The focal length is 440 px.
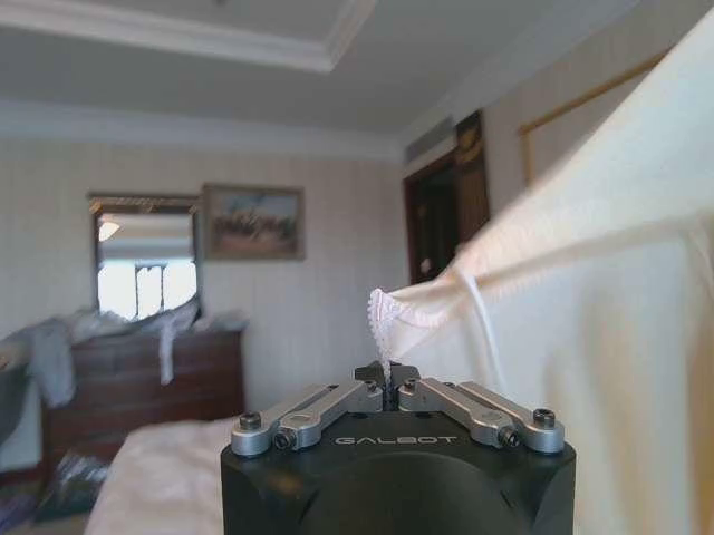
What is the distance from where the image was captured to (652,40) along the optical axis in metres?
1.926

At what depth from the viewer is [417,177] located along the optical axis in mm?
3797

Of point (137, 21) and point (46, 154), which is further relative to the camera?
point (46, 154)

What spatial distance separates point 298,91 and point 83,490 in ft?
9.204

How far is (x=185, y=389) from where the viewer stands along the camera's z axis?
2786mm

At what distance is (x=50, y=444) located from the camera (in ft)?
8.144

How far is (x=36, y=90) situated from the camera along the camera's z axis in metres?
2.802

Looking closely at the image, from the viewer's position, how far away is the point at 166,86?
2875mm

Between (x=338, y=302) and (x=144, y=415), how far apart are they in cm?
168.8

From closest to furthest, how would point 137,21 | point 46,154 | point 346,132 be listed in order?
point 137,21 → point 46,154 → point 346,132

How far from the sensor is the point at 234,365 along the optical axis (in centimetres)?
293.2

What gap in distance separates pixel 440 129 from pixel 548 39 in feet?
3.693

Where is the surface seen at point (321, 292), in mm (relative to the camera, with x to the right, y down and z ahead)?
(-316, 161, 3705)

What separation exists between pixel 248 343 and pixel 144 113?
1891 millimetres

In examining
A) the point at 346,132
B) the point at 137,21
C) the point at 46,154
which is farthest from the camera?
the point at 346,132

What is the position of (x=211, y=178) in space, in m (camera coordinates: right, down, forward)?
(-1.161, -0.743, 3.438)

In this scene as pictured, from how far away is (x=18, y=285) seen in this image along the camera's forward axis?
2.884 metres

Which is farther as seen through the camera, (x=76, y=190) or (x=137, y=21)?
(x=76, y=190)

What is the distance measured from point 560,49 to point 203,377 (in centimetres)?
287.1

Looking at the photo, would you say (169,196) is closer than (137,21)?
No

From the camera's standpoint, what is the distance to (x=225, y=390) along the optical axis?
2890mm

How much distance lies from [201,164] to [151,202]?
1.603ft

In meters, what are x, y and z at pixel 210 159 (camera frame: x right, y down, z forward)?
(-1.174, -0.895, 3.447)
